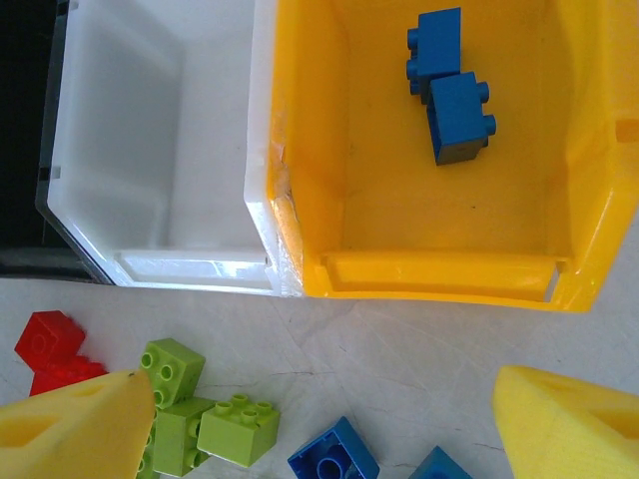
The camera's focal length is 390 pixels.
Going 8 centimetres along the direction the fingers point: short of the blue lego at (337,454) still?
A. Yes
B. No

B.

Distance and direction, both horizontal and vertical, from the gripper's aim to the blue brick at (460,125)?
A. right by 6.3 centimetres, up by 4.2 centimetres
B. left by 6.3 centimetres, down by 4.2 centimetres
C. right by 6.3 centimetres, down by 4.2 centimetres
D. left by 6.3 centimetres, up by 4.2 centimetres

A.

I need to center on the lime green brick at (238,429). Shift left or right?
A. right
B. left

B.

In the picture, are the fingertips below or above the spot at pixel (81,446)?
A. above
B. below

A.

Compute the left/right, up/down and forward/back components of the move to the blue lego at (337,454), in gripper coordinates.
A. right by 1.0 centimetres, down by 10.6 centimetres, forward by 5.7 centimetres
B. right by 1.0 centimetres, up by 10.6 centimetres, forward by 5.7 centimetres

A.

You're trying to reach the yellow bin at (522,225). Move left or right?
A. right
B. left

A.

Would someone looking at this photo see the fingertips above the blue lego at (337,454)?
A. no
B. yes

B.

